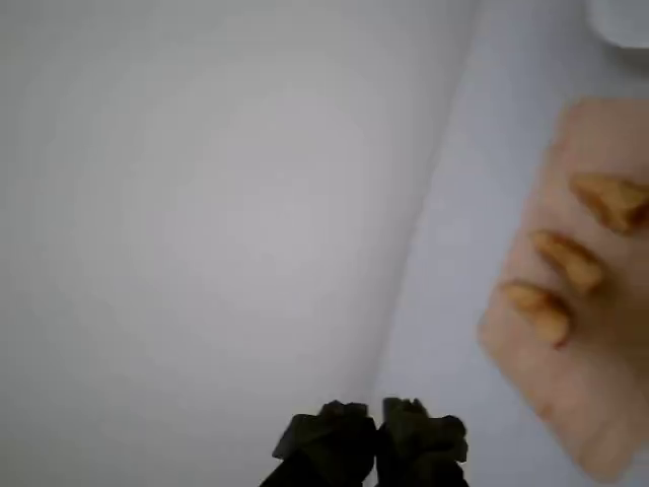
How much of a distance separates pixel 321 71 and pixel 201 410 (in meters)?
0.43

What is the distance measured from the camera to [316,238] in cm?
39.9

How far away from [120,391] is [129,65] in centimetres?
36.5

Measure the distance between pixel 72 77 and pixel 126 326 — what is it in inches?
10.01

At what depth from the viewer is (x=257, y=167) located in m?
0.36

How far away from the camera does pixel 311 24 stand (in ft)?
1.03

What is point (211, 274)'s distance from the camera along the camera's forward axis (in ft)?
1.30

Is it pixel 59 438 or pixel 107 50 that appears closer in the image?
pixel 107 50

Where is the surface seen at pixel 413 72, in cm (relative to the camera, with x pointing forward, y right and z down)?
(34.1, 11.3, -18.7)

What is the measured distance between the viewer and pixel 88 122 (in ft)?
1.05

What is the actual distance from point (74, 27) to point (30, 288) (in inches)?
10.08

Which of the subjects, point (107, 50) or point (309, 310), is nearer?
point (107, 50)

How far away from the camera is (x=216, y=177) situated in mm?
356

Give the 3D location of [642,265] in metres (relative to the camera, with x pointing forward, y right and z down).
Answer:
(0.153, 0.153, -0.001)

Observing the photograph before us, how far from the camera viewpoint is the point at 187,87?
321mm

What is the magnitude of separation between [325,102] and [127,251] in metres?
0.25

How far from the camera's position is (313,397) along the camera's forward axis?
1.627 ft

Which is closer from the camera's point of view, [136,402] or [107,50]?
[107,50]

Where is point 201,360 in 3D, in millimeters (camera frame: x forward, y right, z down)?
(443, -120, 119)

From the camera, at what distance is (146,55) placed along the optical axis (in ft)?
1.00

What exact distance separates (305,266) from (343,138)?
14.5 centimetres
